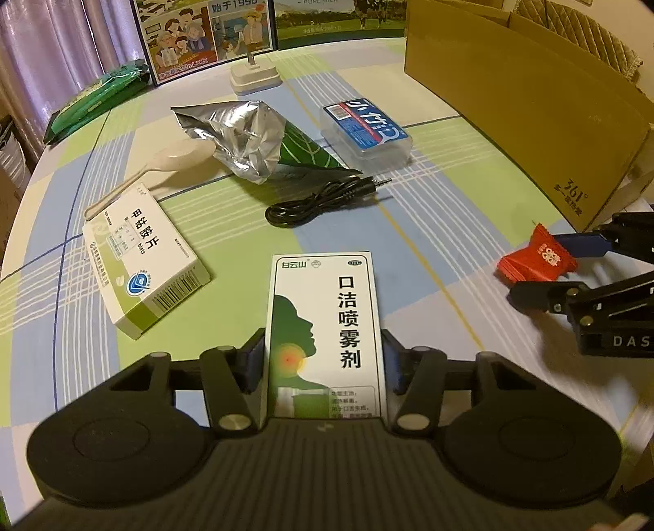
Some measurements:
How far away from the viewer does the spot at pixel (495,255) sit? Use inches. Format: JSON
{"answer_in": 7.9}
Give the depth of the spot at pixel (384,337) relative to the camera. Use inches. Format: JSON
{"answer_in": 5.4}
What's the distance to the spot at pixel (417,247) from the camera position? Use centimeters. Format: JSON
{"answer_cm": 20.8}
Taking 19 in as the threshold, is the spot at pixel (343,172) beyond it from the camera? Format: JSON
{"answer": false}
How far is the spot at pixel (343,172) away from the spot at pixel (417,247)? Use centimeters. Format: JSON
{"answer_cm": 7.9}
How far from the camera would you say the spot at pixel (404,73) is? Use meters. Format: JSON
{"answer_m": 0.381}
